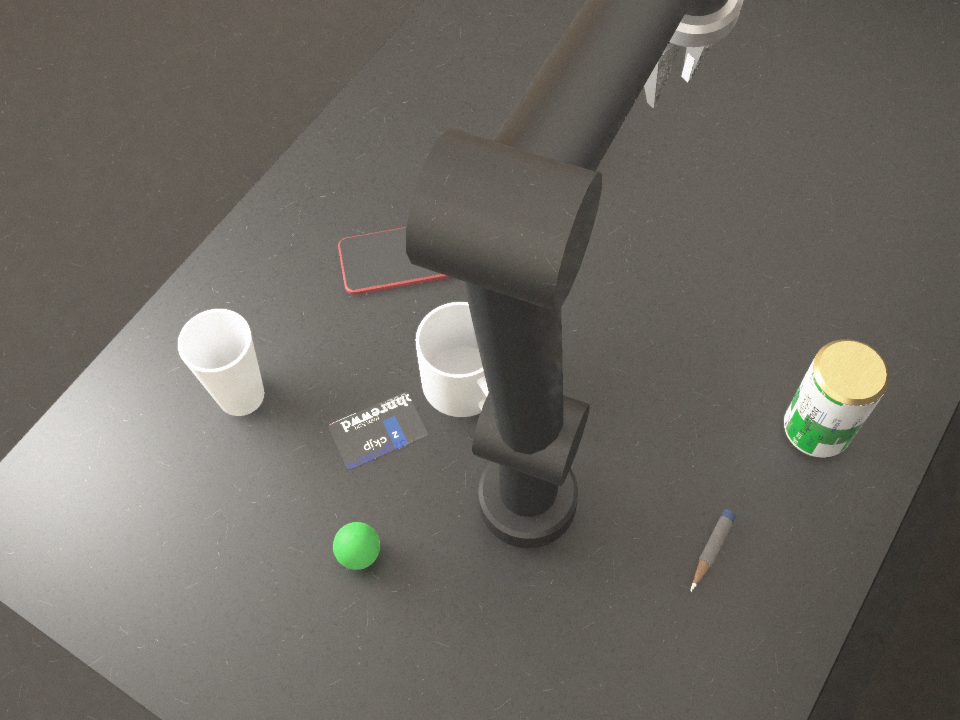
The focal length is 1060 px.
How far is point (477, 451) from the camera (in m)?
0.85
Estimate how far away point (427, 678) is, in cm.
93.3
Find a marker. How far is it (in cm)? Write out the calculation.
Position in the image: (714, 545)
Edges: (691, 590), (730, 511)
Size in pixels = √((730 − 691)² + (590 − 511)²) = 88 px
True size ≈ 8.4 cm
Depth = focal length × true size / size in pixels = 1060 × 8.4 / 88 = 101.2 cm
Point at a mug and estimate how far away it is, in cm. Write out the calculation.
Position in the image: (451, 355)
Edges: (436, 308), (461, 416)
Size in pixels = √((461 − 436)² + (416 − 308)²) = 111 px
True size ≈ 11.0 cm
Depth = focal length × true size / size in pixels = 1060 × 11.0 / 111 = 105.0 cm
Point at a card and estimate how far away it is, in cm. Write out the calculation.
Position in the image: (377, 430)
Edges: (338, 447), (417, 413)
Size in pixels = √((417 − 338)² + (447 − 413)²) = 86 px
True size ≈ 8.4 cm
Depth = focal length × true size / size in pixels = 1060 × 8.4 / 86 = 103.5 cm
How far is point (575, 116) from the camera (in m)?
0.53
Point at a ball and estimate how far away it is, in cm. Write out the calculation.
Position in the image: (356, 545)
Edges: (356, 522), (356, 569)
Size in pixels = 569 − 522 = 47 px
True size ≈ 4.2 cm
Depth = focal length × true size / size in pixels = 1060 × 4.2 / 47 = 94.7 cm
